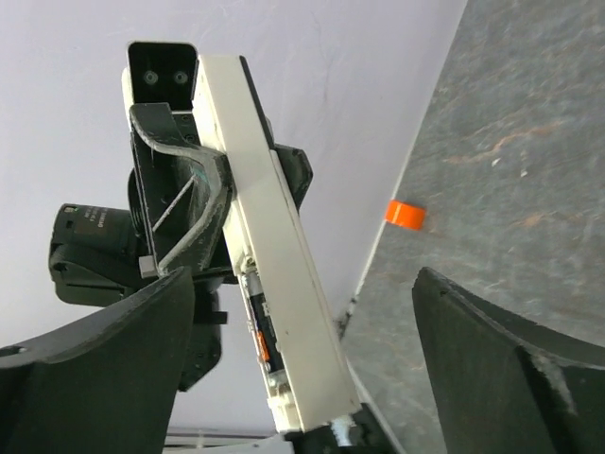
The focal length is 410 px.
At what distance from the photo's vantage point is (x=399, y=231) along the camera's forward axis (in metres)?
0.64

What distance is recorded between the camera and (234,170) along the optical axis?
15.3 centimetres

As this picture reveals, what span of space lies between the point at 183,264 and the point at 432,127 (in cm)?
52.9

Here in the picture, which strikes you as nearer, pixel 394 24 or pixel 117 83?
pixel 117 83

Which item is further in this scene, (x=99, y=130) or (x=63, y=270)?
(x=99, y=130)

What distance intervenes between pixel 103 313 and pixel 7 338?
724 mm

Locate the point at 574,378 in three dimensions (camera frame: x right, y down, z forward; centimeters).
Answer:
(4.0, 2.2, 5.9)

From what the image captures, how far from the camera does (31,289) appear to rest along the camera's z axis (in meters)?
0.65

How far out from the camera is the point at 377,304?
656mm

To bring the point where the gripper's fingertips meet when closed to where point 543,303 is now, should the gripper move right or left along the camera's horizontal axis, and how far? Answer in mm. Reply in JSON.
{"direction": "right", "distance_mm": 234}

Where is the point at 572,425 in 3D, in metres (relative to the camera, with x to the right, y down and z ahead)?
(0.041, 0.030, 0.060)

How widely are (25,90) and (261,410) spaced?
699 mm

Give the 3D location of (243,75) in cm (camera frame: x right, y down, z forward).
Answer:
(-2.5, -6.4, 17.4)

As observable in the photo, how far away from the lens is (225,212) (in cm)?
15.6

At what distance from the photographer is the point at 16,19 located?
52.9 centimetres

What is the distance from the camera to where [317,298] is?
14.0 cm

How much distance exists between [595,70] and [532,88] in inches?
2.78

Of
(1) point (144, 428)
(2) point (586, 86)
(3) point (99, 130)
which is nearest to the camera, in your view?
(1) point (144, 428)

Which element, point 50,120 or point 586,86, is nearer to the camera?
point 586,86

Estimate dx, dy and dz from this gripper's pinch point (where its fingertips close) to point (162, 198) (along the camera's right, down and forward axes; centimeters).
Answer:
(-7.3, -3.2, 6.1)

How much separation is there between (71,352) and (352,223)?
702 millimetres

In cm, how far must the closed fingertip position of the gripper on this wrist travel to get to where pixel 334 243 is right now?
62.0

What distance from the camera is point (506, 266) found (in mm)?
442

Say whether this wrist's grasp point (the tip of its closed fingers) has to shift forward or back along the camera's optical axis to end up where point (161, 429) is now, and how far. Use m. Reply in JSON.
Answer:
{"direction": "back", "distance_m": 0.035}

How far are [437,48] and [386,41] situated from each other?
0.278 feet

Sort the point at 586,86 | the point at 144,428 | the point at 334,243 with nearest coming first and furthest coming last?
the point at 144,428 → the point at 586,86 → the point at 334,243

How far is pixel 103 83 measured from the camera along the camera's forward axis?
579 mm
